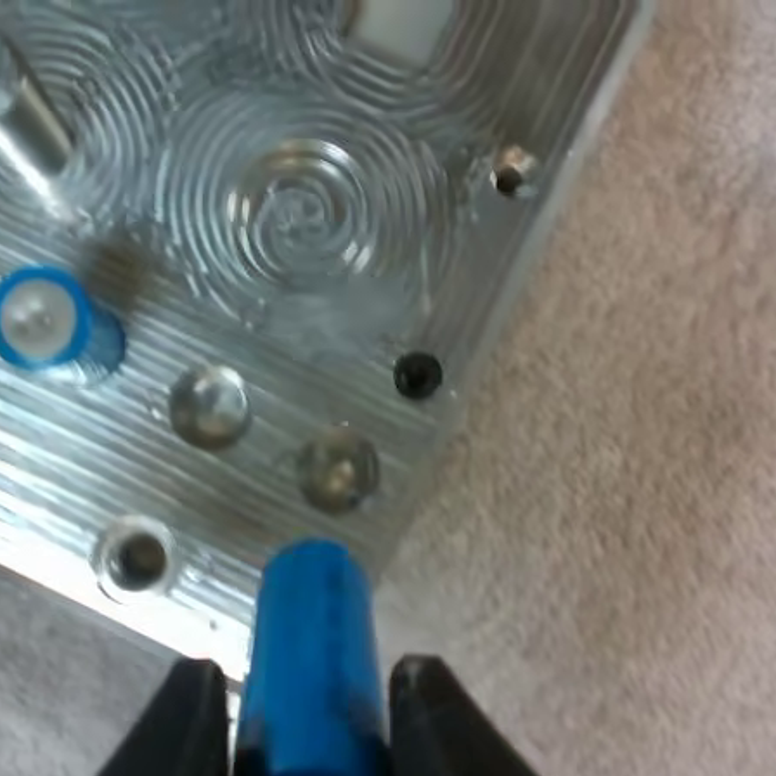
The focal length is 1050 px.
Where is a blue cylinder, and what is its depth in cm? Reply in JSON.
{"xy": [47, 324], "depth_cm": 18.2}
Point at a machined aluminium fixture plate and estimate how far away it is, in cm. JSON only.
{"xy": [303, 194], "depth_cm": 22.8}
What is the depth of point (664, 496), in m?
0.286
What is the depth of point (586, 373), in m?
0.285
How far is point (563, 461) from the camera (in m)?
0.285
